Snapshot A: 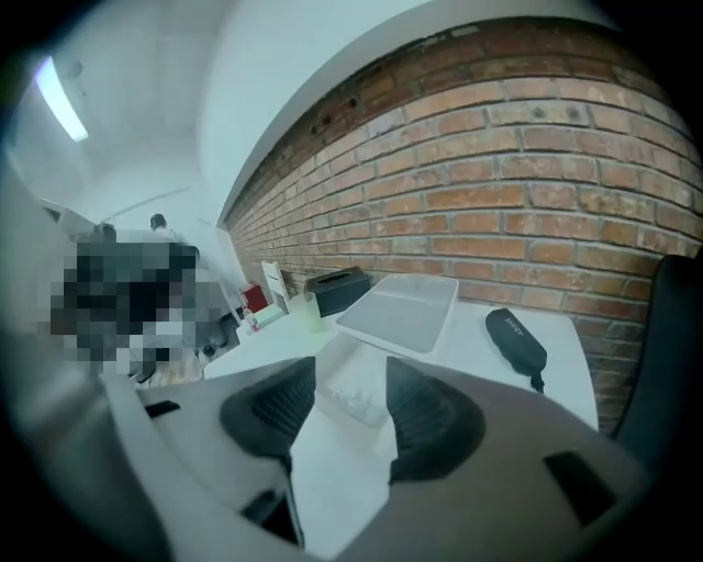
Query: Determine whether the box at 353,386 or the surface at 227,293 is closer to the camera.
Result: The box at 353,386
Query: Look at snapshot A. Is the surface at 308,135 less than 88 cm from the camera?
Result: Yes
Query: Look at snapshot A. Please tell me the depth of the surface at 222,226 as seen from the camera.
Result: Roughly 195.6 cm
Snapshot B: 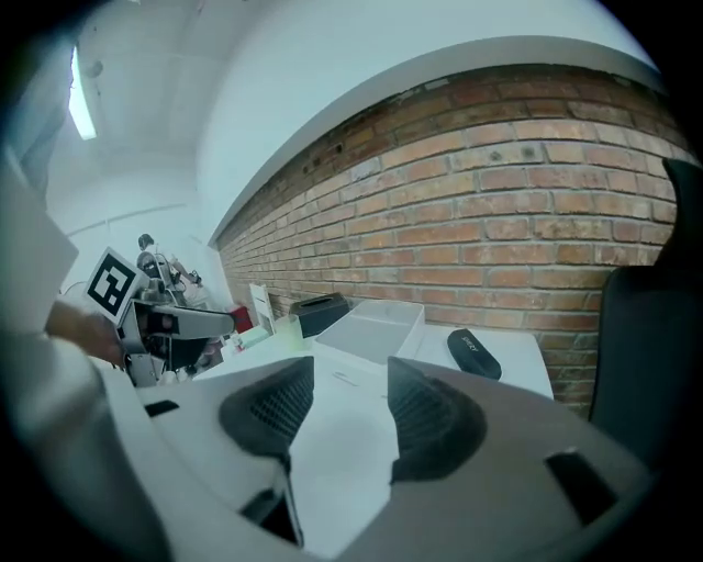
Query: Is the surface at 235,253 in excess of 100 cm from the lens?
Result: Yes
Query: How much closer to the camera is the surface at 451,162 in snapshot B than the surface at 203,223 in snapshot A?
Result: 151.0 cm
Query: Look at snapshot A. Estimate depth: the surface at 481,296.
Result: Roughly 37.1 cm
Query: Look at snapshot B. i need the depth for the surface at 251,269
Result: Roughly 126.8 cm
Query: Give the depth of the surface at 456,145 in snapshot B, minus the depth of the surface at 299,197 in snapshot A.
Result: -38.9 cm
